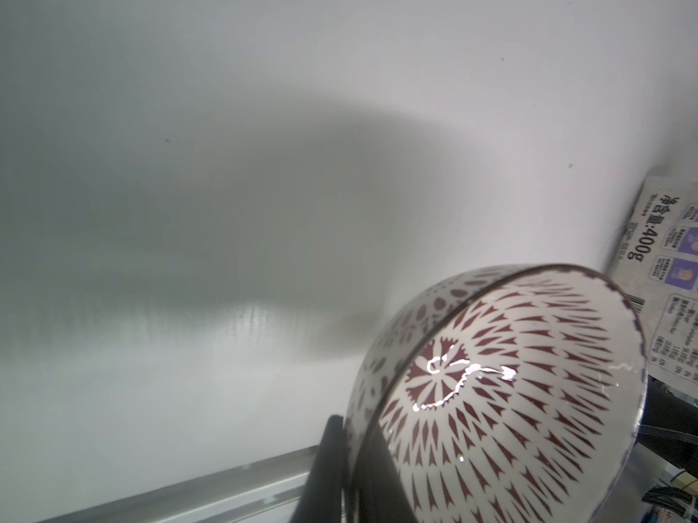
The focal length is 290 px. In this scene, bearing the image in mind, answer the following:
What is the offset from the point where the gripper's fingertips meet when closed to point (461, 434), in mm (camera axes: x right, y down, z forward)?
(51, 24, 39)

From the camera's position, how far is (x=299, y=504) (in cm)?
6.2

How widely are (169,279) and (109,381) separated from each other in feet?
0.15

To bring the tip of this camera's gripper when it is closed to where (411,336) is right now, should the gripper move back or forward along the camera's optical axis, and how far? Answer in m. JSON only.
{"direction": "back", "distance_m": 0.018}

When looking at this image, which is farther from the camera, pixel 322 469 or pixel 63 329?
pixel 63 329

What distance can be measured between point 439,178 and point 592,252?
7.42 inches

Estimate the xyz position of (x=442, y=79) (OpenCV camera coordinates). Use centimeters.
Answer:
(4.6, -8.3, 14.3)

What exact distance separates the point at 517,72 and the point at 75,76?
196 millimetres

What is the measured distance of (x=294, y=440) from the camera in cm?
17.1

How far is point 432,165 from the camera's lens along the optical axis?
0.15 m

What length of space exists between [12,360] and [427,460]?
16.5 cm

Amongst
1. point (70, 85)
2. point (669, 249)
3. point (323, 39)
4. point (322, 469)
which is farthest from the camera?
point (669, 249)

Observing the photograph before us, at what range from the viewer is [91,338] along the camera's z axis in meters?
0.11

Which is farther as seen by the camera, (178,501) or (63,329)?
(178,501)

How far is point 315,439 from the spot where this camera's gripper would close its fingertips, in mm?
99

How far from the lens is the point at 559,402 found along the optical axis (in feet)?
0.39

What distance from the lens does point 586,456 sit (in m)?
0.11

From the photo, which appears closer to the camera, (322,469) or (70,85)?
(322,469)

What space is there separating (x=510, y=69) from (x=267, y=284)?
167 millimetres

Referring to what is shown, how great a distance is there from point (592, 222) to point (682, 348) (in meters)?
0.11

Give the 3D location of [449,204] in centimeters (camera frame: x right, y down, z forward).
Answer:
(5.8, -3.0, 16.7)

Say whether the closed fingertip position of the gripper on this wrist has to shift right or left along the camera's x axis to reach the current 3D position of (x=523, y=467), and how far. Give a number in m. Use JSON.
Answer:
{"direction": "right", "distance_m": 0.073}

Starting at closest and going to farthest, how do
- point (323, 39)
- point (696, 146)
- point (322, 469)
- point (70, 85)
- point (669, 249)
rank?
1. point (322, 469)
2. point (70, 85)
3. point (323, 39)
4. point (669, 249)
5. point (696, 146)

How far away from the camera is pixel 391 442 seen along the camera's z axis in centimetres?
12.6

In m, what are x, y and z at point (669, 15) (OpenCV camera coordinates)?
(0.223, -0.160, 0.201)

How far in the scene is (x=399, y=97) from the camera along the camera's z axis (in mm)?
137

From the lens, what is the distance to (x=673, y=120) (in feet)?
0.80
